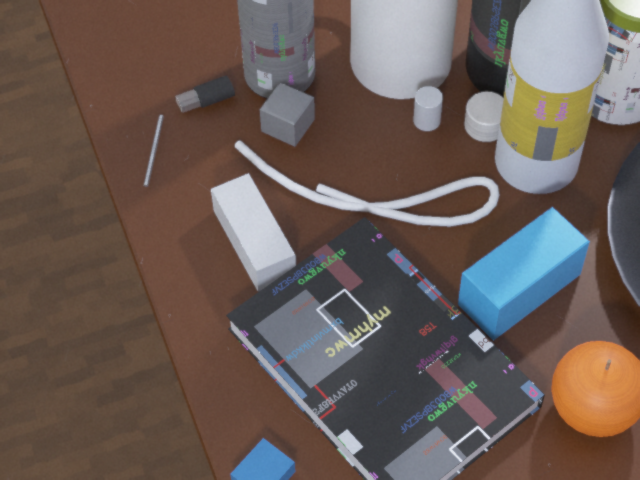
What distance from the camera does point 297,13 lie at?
978mm

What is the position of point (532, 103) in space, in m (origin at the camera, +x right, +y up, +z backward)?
(0.138, 0.089, -0.928)

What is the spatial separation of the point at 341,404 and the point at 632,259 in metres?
0.22

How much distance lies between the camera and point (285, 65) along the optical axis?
101.9 centimetres

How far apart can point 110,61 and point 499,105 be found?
0.968 feet

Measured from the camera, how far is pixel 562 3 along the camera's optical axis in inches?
33.97

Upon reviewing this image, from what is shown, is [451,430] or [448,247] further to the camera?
[448,247]

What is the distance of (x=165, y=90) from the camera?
106.3 cm

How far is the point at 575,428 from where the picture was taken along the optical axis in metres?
0.89

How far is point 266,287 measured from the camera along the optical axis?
949mm

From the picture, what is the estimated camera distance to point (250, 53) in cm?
101.9

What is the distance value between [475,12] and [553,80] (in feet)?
0.41

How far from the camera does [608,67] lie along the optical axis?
38.87 inches

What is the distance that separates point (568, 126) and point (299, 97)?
19.7 centimetres

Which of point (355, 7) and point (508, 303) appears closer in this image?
point (508, 303)

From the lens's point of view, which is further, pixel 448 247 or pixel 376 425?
pixel 448 247

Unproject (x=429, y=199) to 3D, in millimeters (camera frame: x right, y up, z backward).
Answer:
(77, 29, -1004)
